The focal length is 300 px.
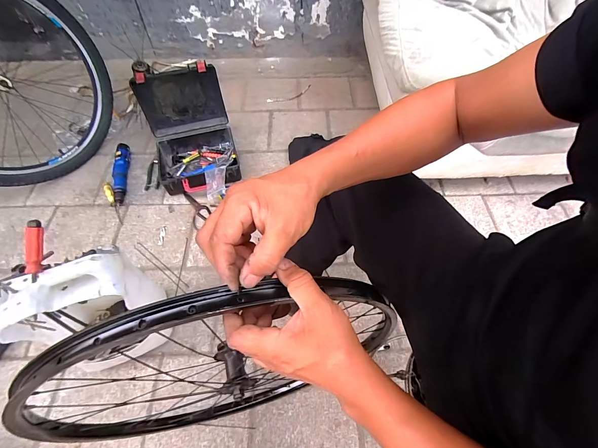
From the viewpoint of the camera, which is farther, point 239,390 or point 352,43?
point 352,43

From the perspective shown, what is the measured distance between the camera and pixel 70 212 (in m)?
1.033

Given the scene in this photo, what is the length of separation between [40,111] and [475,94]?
1.296 metres

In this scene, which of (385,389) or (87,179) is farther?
(87,179)

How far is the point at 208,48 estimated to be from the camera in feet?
4.651

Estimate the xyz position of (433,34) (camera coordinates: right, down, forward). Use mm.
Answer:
(367, -516, 813)

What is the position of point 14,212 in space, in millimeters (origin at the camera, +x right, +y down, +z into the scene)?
(-979, -41, 1027)

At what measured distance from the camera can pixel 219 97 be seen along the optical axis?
1.072 meters

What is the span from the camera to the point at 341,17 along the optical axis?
1.327 m

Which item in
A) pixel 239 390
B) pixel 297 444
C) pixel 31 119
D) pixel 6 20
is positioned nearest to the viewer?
pixel 239 390

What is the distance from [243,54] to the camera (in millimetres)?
1455

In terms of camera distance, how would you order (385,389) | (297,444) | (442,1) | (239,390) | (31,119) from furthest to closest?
(31,119) → (442,1) → (297,444) → (239,390) → (385,389)

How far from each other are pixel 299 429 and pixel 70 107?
1.287 metres

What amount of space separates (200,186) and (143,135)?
42.4cm

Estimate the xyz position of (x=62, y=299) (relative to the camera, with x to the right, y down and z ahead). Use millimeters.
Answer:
(-445, 141, 560)

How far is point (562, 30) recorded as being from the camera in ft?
0.862

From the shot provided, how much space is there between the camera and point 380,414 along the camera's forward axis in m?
0.262

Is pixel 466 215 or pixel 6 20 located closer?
pixel 466 215

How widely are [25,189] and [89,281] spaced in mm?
764

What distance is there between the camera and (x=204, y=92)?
41.01 inches

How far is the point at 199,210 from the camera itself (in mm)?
1030

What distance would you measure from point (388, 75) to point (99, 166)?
1073mm

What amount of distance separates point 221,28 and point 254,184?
1393mm
